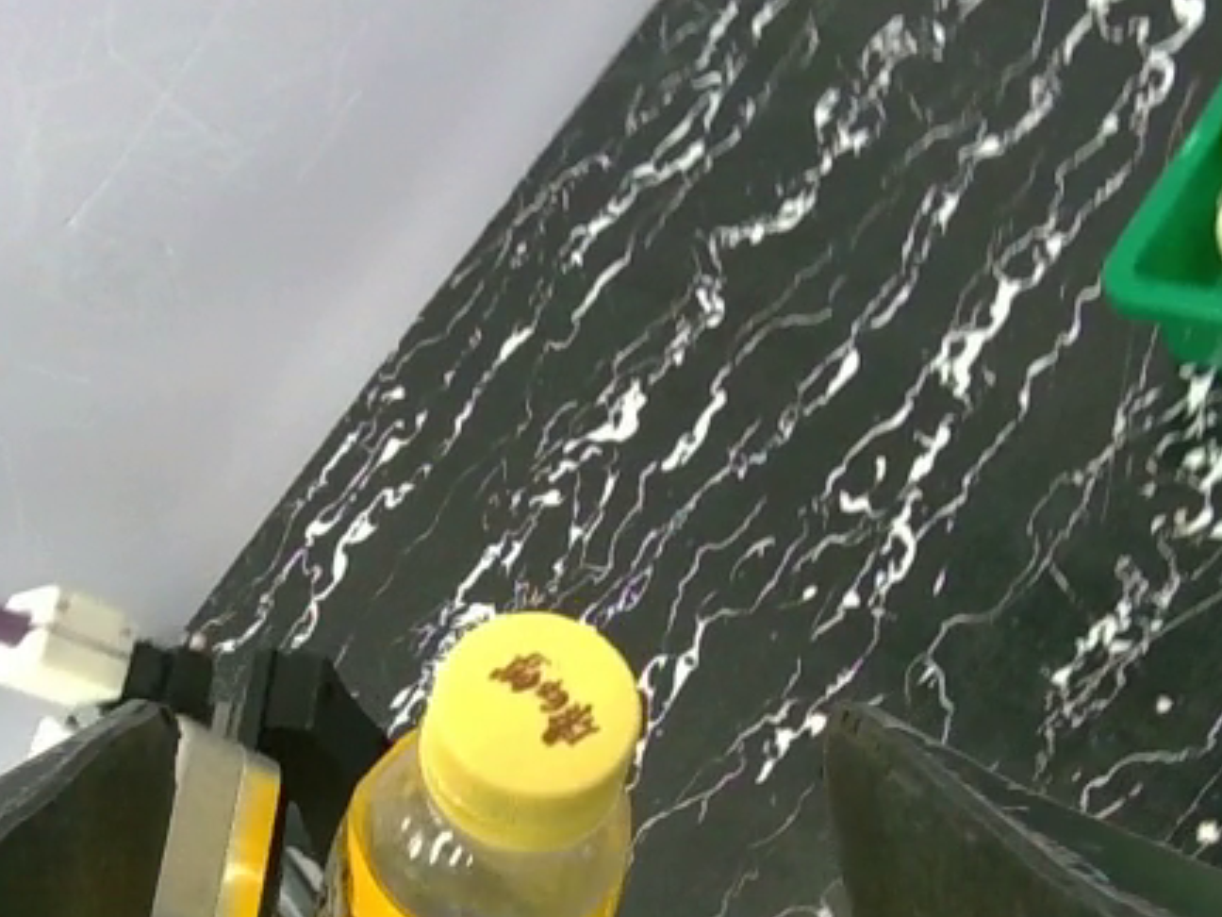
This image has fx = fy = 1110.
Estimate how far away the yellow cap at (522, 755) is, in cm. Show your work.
Real size ~ 3.4 cm
Endpoints: (496, 843), (563, 618)
Size in the image = sqrt((563 - 496)**2 + (843 - 618)**2) = 235 px
Distance = focal length * real size / size in the image = 1110 * 3.4 / 235 = 16.1 cm
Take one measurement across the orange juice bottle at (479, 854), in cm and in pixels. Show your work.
Real size ~ 4.8 cm
Endpoints: (347, 820), (618, 890)
Size in the image = sqrt((618 - 347)**2 + (890 - 820)**2) = 280 px
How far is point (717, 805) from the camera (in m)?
0.496
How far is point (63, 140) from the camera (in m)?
0.671
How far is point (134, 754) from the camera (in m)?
0.131
